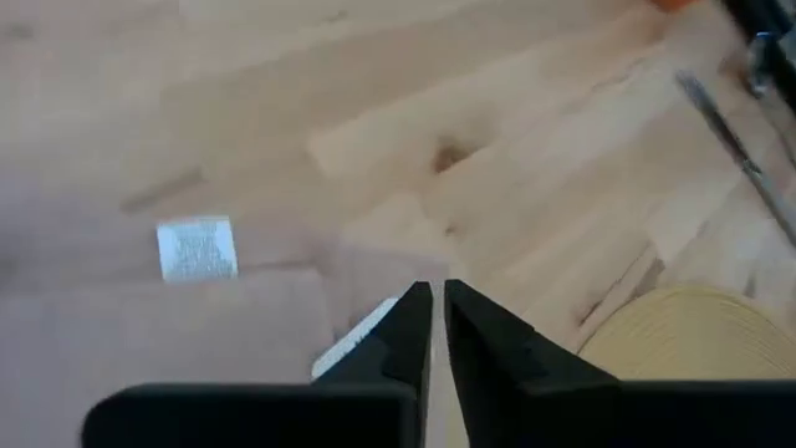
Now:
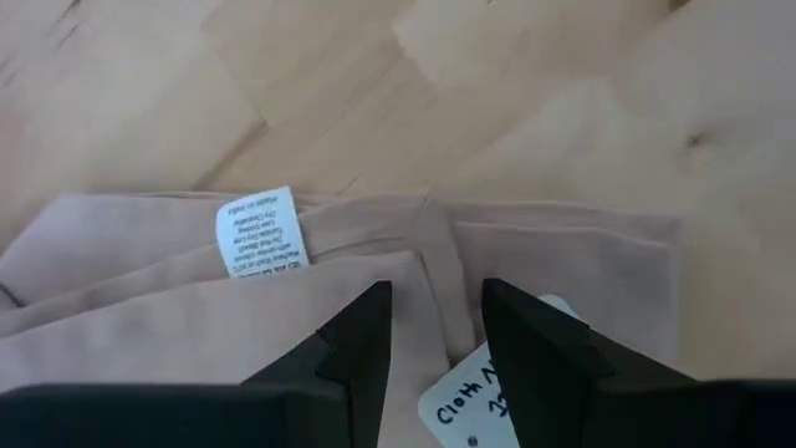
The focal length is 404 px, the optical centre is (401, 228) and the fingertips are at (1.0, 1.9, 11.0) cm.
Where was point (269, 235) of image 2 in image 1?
[208, 253]
